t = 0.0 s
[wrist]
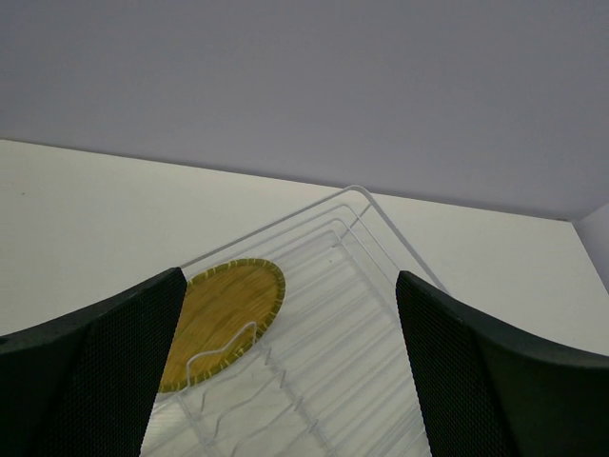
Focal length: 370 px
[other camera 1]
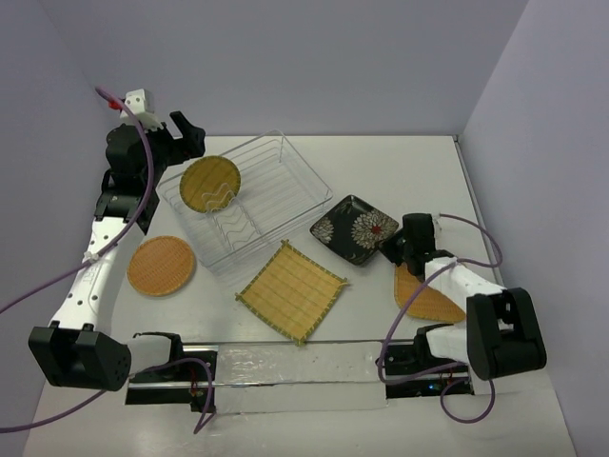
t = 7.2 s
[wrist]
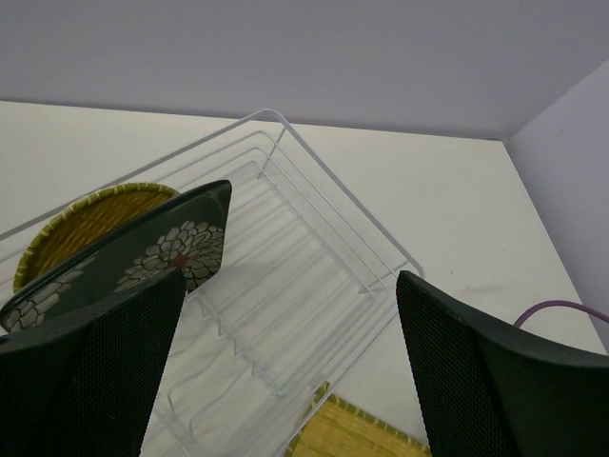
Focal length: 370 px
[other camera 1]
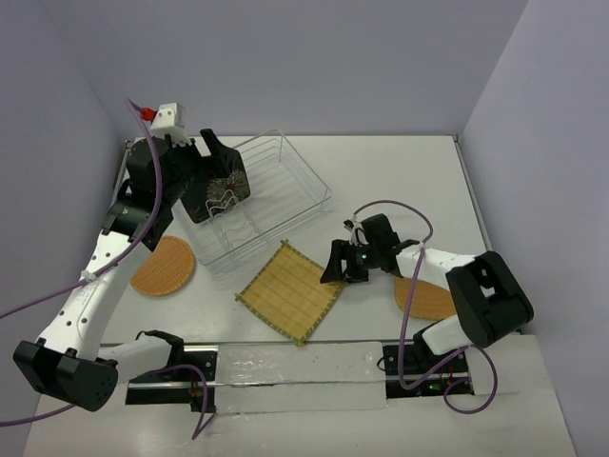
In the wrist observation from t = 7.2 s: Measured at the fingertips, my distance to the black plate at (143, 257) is 0.232 m.
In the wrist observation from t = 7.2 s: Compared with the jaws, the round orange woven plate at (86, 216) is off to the left.
